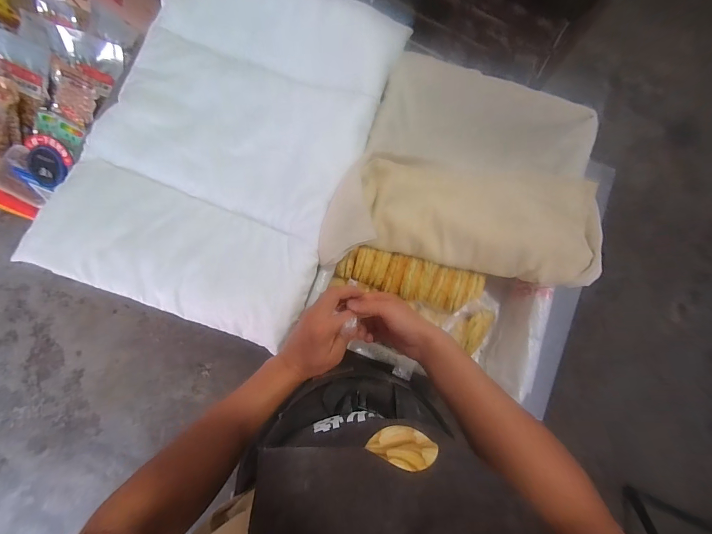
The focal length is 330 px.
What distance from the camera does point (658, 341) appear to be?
1.455m

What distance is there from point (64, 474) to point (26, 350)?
1.989 ft

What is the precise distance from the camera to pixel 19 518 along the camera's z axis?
151.2 cm

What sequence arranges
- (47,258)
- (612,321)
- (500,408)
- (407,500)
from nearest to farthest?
1. (407,500)
2. (500,408)
3. (47,258)
4. (612,321)

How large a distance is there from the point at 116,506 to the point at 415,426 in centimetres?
31.4

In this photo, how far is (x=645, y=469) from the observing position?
58.22 inches

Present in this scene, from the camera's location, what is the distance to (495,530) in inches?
10.15

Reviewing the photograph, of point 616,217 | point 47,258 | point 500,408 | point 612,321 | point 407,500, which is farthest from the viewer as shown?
point 616,217

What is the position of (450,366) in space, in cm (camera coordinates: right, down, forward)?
(12.9, 13.6, 45.1)

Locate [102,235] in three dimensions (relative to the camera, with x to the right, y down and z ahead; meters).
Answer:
(-0.440, -0.054, 0.577)

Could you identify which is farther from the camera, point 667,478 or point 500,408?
point 667,478

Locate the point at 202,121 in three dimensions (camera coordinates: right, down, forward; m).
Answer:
(-0.282, -0.268, 0.611)

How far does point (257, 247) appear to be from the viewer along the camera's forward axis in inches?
23.35

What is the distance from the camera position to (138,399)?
4.892 feet

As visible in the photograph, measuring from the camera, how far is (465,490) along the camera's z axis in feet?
1.026

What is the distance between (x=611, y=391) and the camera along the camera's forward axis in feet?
4.918

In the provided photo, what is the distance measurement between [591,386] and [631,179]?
108.8 centimetres

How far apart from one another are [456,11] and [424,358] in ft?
3.753

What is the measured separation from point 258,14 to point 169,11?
0.574 feet

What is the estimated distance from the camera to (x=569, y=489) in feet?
1.166

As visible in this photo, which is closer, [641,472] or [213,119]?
[213,119]

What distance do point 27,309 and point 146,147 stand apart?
62.44 inches

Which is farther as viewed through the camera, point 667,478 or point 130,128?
point 667,478
